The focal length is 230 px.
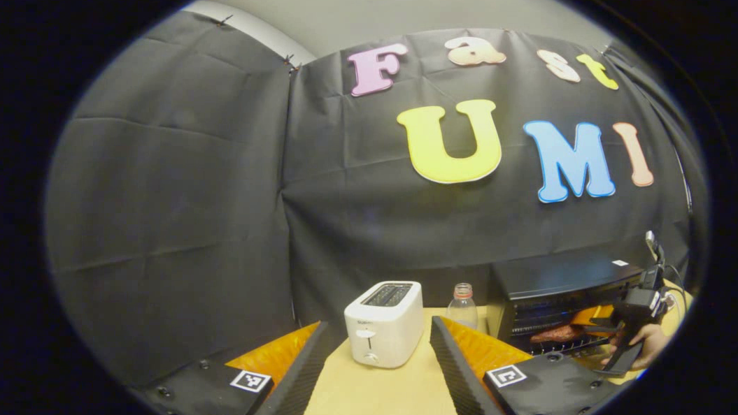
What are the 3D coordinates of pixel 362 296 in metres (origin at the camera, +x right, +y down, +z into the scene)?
(-0.017, 0.229, 0.470)

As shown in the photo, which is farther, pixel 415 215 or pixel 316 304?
pixel 316 304

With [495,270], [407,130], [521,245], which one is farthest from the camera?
[407,130]

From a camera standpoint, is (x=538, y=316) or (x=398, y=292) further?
(x=398, y=292)

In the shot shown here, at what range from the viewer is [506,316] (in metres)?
0.301

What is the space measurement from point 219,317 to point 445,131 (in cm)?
101.1

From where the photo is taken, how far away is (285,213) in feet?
2.755

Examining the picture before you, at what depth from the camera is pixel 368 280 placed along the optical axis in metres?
0.767

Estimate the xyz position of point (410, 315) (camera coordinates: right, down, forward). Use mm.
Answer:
(88, 255, 412)

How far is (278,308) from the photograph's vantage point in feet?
2.184

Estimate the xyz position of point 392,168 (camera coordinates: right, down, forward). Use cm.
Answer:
(8.0, -15.0, 74.7)

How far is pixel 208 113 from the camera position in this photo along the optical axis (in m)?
0.595

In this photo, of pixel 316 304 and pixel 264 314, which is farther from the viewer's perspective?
pixel 316 304

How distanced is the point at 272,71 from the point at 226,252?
1064mm

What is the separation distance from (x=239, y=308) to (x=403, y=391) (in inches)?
21.70

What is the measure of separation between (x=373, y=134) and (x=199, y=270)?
0.792 m

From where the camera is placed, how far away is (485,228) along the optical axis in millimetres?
633

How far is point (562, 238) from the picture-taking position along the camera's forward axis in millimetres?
523

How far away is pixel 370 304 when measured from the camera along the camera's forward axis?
16.57 inches

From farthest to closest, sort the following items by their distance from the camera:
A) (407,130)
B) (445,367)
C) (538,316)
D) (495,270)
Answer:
(407,130), (495,270), (538,316), (445,367)

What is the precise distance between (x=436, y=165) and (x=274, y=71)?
1.051m

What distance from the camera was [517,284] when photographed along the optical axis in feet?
1.126

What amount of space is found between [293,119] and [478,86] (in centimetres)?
80.9
